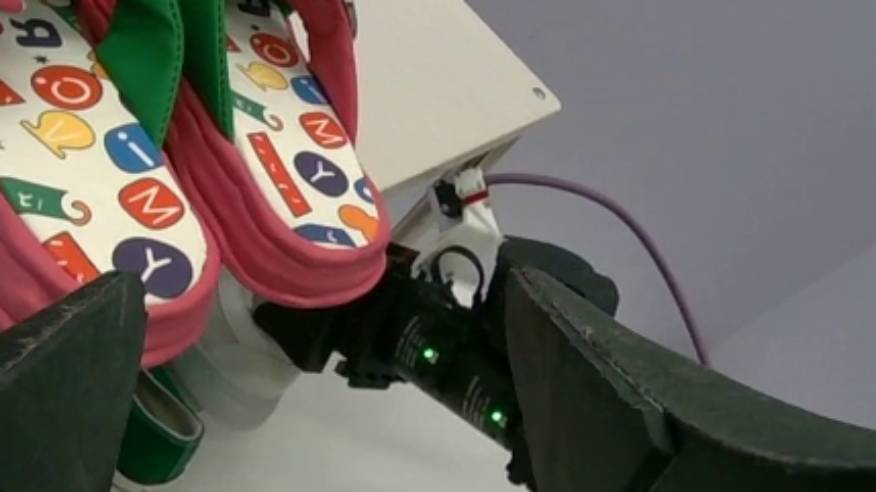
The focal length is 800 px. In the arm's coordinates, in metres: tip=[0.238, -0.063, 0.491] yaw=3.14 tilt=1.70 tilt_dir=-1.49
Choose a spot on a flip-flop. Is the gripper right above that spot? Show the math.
Flip-flop: pixel (43, 186)
Spot straight below the gripper: (150, 489)
Error right in the image ≈ -0.052 m
Error up in the image ≈ 0.091 m
Image right, in the arm's axes = (cos(yaw), sin(yaw)) = (cos(3.14), sin(3.14)) = (-1.000, 0.002)
Image up, in the arm's axes = (-sin(yaw), cos(yaw)) = (-0.002, -1.000)
Move = error right · image right + error up · image up = -0.052 · (-1.000, 0.002) + 0.091 · (-0.002, -1.000) = (0.052, -0.091) m
New position = tip + move = (0.238, -0.063) + (0.052, -0.091) = (0.290, -0.154) m
Distance to move = √(0.052² + (-0.091)²) = 0.105 m
Lined up (within 0.02 m)? 0.105 ≥ 0.02, so no
